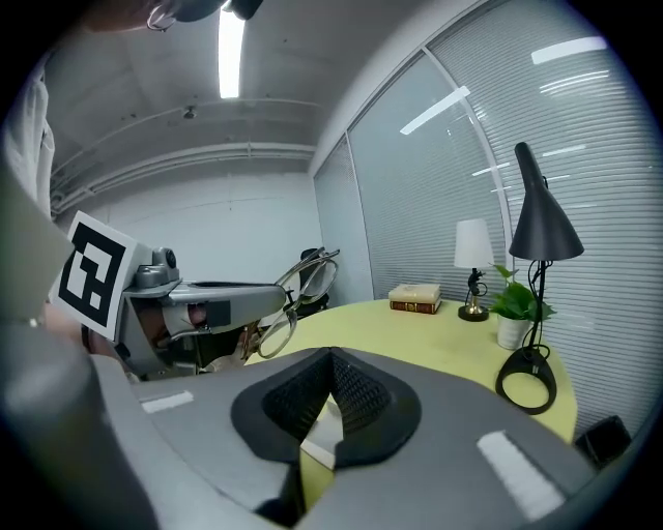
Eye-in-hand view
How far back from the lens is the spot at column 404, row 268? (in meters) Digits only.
1.13
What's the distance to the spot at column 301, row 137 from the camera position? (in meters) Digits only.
2.27
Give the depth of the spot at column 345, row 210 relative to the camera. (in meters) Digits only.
1.74
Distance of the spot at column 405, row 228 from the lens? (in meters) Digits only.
1.06
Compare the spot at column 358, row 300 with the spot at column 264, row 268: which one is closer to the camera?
spot at column 358, row 300
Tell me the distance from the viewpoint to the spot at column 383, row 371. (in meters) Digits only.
0.07
